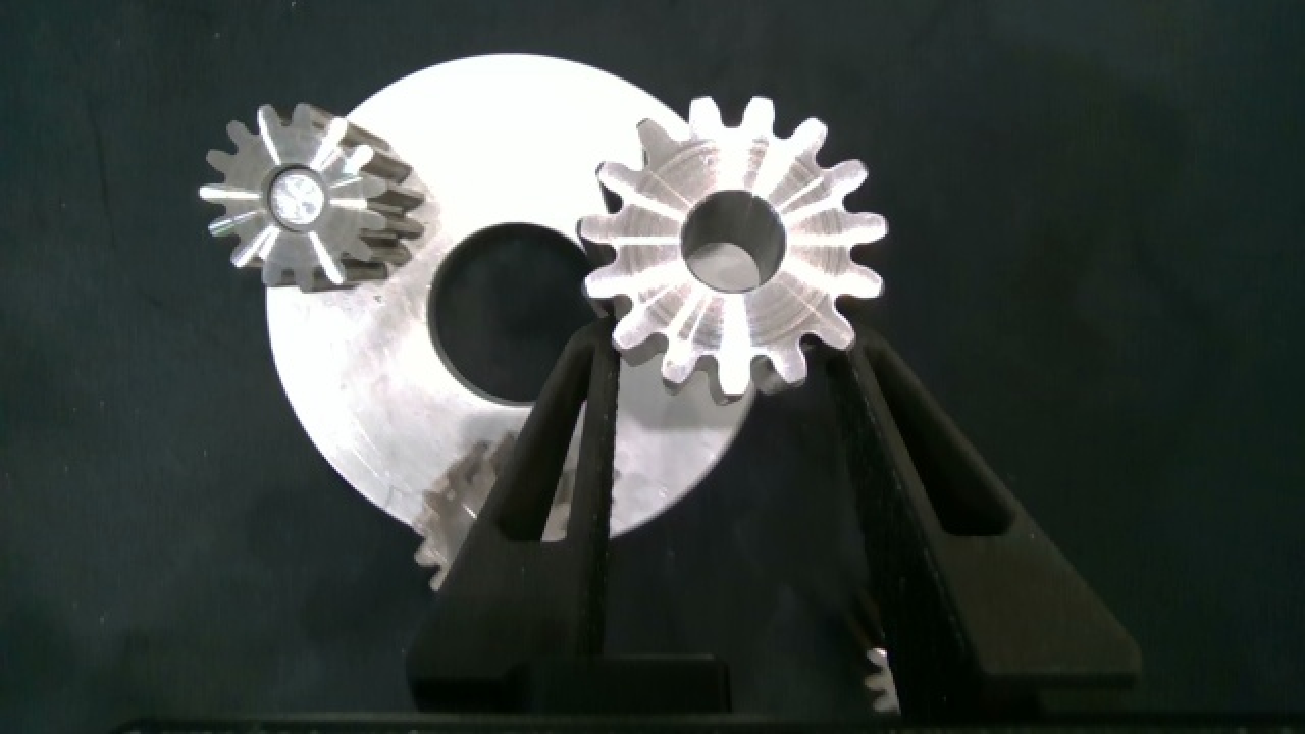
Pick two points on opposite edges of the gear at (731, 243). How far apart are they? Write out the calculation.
Actual size ≈ 4.2 cm
Endpoints: (687, 138), (792, 386)
Size in pixels = √((792 - 687)² + (386 - 138)²) = 269 px
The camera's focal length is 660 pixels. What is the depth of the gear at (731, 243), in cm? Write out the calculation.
Distance = focal length · actual size / size in pixels = 660 · 4.2 / 269 = 10.3 cm
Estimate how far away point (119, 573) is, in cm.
19.5
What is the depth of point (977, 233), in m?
0.18
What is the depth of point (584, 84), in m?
0.16
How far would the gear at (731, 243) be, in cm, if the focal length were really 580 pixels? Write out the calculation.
Distance = focal length · actual size / size in pixels = 580 · 4.2 / 269 = 9.1 cm
